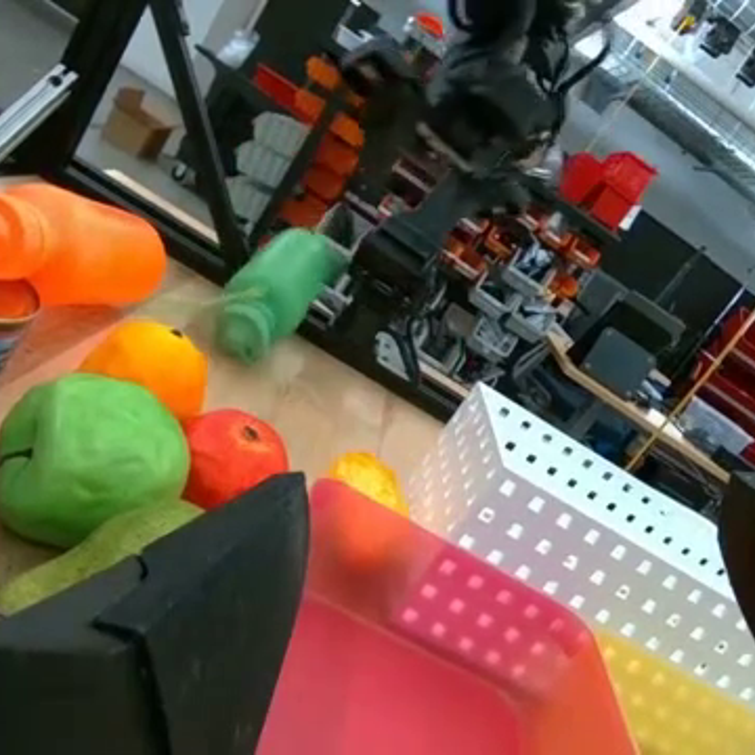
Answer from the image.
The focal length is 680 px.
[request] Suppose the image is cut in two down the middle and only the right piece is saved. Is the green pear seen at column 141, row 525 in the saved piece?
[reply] No.
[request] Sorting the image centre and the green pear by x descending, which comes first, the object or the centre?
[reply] The centre.
